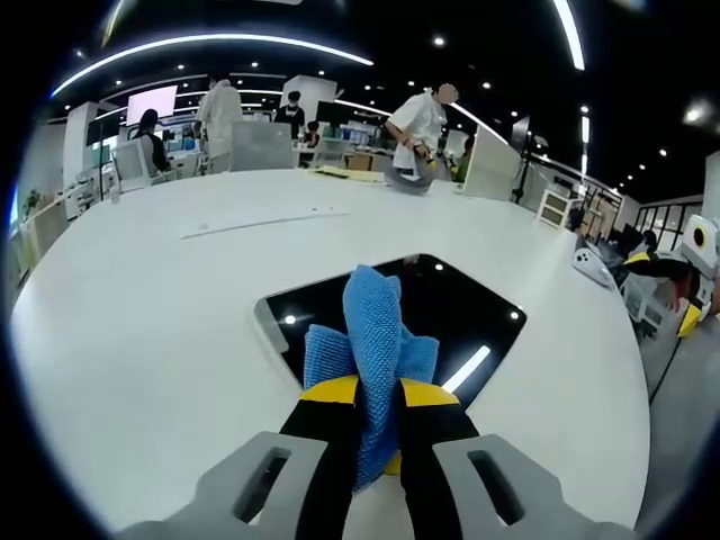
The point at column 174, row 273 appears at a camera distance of 0.2 m.
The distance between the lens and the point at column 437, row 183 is 1.2 m.
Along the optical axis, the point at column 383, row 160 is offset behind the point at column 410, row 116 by 2.9 m.
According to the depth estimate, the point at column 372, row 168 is 4.1 m from the camera.
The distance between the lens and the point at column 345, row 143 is 2.7 m.
